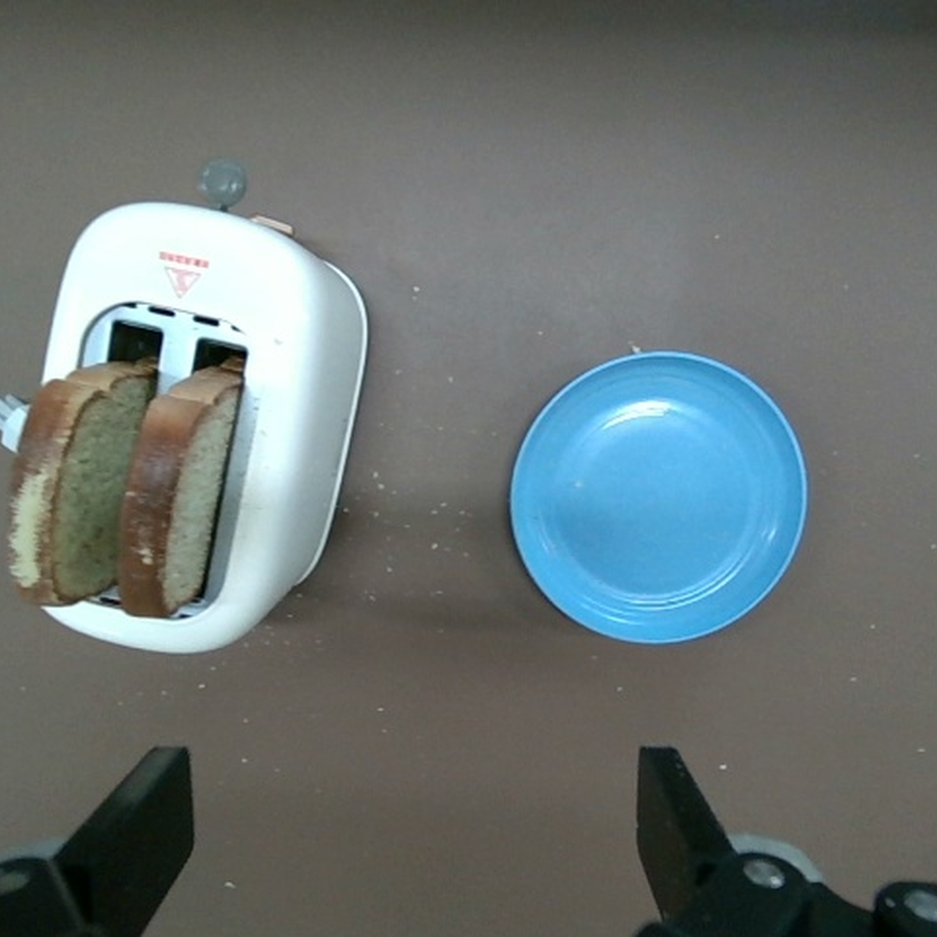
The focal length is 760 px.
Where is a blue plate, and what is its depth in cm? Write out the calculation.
Position in the image: (660, 473)
Endpoints: (512, 497), (805, 497)
Apparent size = 805 - 512 = 293 px
True size: about 19.6 cm
Depth = focal length * true size / apparent size = 760 * 19.6 / 293 = 50.8 cm
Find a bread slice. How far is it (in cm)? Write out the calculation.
Position in the image: (82, 420)
Endpoints: (46, 605), (97, 366)
Apparent size = sqrt((97 - 46)^2 + (605 - 366)^2) = 244 px
True size: about 10.4 cm
Depth = focal length * true size / apparent size = 760 * 10.4 / 244 = 32.4 cm
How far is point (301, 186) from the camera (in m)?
0.50
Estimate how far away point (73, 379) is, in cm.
32.0
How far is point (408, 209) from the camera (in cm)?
50.5
